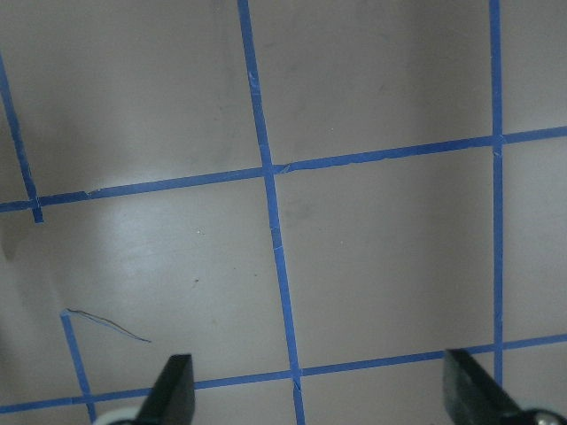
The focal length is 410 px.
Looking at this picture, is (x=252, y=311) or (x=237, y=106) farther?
(x=252, y=311)

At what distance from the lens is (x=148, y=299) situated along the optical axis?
1.499ft

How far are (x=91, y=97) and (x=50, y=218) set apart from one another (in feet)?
0.442

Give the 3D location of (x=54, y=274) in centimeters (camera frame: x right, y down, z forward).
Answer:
(-25.1, 6.7, 44.7)

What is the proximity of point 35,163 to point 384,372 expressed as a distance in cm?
44.6

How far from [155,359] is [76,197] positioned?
0.667 ft

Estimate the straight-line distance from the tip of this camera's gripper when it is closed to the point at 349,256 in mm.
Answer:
295

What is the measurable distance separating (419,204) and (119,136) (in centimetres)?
31.7

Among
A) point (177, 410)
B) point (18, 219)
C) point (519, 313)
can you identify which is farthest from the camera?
point (519, 313)

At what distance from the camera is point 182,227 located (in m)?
0.438

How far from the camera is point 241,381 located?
48.4 centimetres

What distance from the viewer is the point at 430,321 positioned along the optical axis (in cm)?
47.1

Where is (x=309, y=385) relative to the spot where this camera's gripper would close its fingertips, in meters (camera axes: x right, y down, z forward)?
(0.017, 0.147, 0.327)

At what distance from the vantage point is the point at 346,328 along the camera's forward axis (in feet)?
1.543

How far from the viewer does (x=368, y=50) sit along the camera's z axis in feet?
1.312

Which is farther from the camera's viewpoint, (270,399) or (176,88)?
(270,399)

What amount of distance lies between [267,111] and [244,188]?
0.082m

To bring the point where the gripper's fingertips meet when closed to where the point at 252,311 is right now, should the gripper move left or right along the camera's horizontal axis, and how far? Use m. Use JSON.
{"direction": "left", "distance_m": 0.049}

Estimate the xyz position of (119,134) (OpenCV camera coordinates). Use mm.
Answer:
(-167, -79, 414)

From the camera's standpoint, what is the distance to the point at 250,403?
49.1cm

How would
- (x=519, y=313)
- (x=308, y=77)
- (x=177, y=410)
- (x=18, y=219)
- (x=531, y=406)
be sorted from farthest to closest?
(x=531, y=406), (x=519, y=313), (x=18, y=219), (x=308, y=77), (x=177, y=410)

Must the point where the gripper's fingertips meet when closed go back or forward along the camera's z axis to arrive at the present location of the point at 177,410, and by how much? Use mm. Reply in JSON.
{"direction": "back", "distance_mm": 36}

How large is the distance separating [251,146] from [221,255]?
0.122 metres

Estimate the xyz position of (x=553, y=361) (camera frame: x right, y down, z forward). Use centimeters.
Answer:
(31.9, 17.8, 48.7)

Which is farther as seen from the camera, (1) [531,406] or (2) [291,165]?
(1) [531,406]

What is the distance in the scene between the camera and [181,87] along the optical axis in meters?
0.405

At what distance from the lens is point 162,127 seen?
0.413 m
